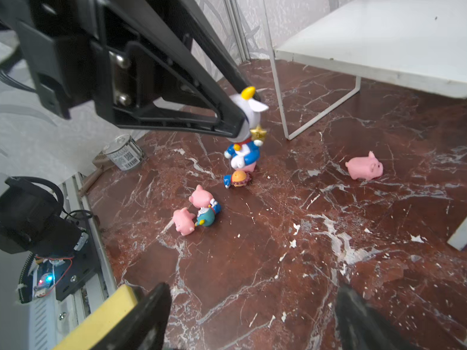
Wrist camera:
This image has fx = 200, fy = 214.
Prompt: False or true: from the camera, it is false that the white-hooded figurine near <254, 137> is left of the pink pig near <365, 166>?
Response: False.

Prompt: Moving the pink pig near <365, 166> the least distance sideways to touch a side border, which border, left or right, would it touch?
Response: Right.

